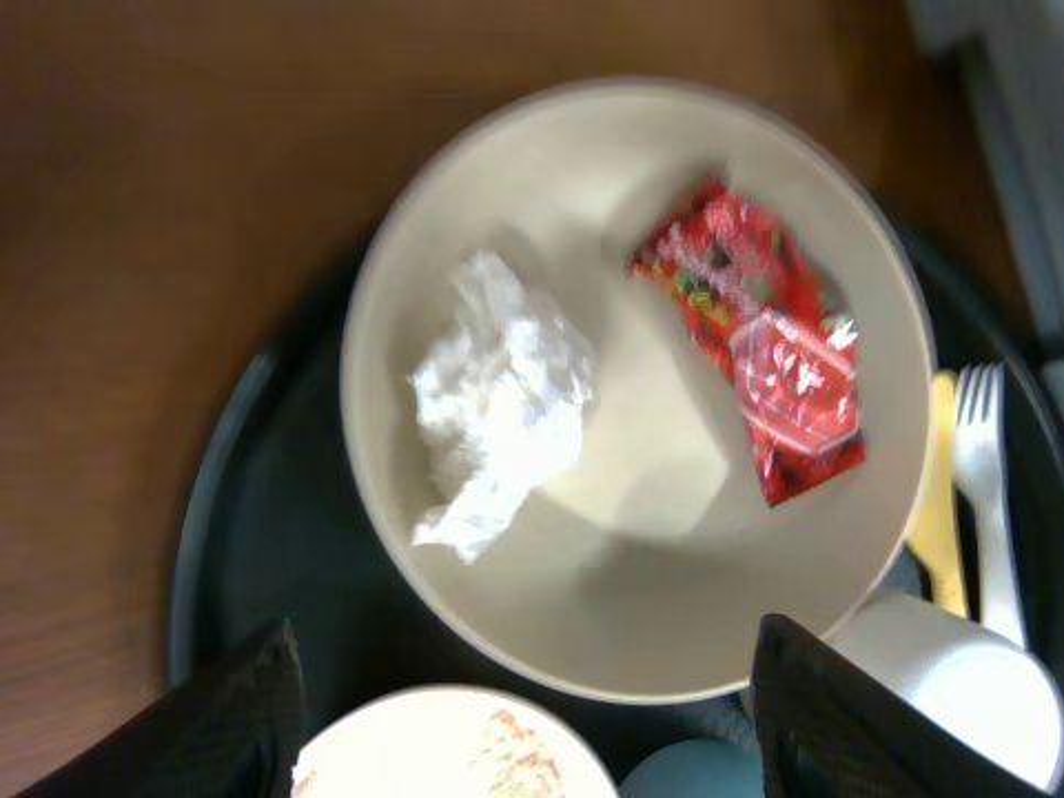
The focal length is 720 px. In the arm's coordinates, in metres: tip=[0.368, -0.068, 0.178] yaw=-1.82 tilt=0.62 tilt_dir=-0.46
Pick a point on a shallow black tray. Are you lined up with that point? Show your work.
Shallow black tray: at (280, 555)
Where the gripper would land if it went straight down: (460, 568)
Offset right in the image: about -0.062 m
Offset up in the image: about 0.002 m
Image right, in the arm's axes = (cos(yaw), sin(yaw)) = (cos(-1.82), sin(-1.82)) = (-0.247, -0.969)
Image up, in the arm's axes = (-sin(yaw), cos(yaw)) = (0.969, -0.247)
Move = offset right * image right + offset up * image up = -0.062 * (-0.247, -0.969) + 0.002 * (0.969, -0.247) = (0.017, 0.060) m
Goal = tip + move = (0.368, -0.068) + (0.017, 0.060) = (0.385, -0.008) m
Distance to move = sqrt(0.017^2 + 0.060^2) = 0.062 m
Lined up (within 0.02 m)? 0.062 >= 0.02, so no
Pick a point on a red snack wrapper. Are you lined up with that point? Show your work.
Red snack wrapper: at (719, 253)
Where the gripper would land if it went straight down: (460, 568)
Offset right in the image: about 0.095 m
Offset up in the image: about 0.116 m
Image right, in the arm's axes = (cos(yaw), sin(yaw)) = (cos(-1.82), sin(-1.82)) = (-0.247, -0.969)
Image up, in the arm's axes = (-sin(yaw), cos(yaw)) = (0.969, -0.247)
Move = offset right * image right + offset up * image up = 0.095 * (-0.247, -0.969) + 0.116 * (0.969, -0.247) = (0.089, -0.121) m
Goal = tip + move = (0.368, -0.068) + (0.089, -0.121) = (0.457, -0.189) m
Distance to move = sqrt(0.089^2 + (-0.121)^2) = 0.150 m
Lined up (within 0.02 m)? 0.150 >= 0.02, so no
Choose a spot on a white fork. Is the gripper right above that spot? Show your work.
White fork: at (980, 468)
Where the gripper would land if it went straight down: (460, 568)
Offset right in the image: about 0.222 m
Offset up in the image: about 0.038 m
Image right, in the arm's axes = (cos(yaw), sin(yaw)) = (cos(-1.82), sin(-1.82)) = (-0.247, -0.969)
Image up, in the arm's axes = (-sin(yaw), cos(yaw)) = (0.969, -0.247)
Move = offset right * image right + offset up * image up = 0.222 * (-0.247, -0.969) + 0.038 * (0.969, -0.247) = (-0.018, -0.225) m
Goal = tip + move = (0.368, -0.068) + (-0.018, -0.225) = (0.350, -0.293) m
Distance to move = sqrt((-0.018)^2 + (-0.225)^2) = 0.226 m
Lined up (within 0.02 m)? 0.226 >= 0.02, so no
